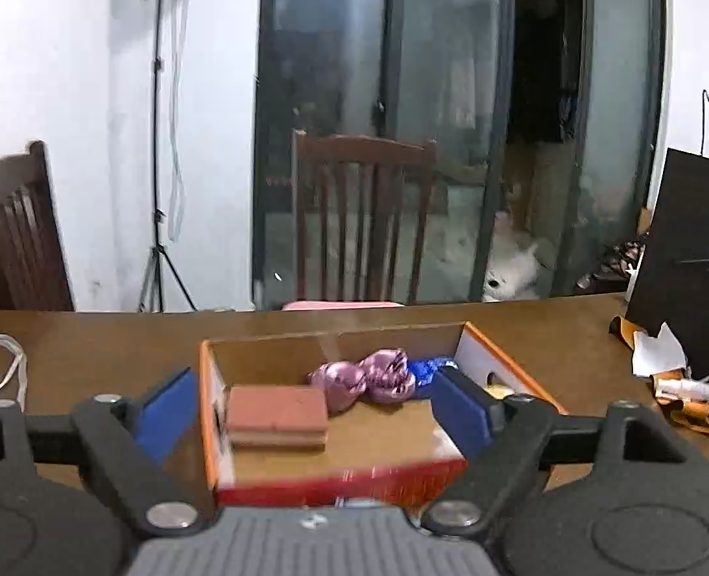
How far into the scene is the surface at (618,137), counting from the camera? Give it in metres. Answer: About 2.37 m from the camera.
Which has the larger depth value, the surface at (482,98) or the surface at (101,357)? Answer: It would be the surface at (482,98).
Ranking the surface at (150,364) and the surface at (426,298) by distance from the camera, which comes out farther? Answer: The surface at (426,298) is further.
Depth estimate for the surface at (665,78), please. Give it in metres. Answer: Estimated at 2.23 m.
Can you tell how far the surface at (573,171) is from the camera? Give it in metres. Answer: I'd say 2.44 m.
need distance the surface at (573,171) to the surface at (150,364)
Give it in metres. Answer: It comes to 2.48 m.
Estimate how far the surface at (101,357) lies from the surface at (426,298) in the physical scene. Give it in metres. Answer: Close to 2.09 m.
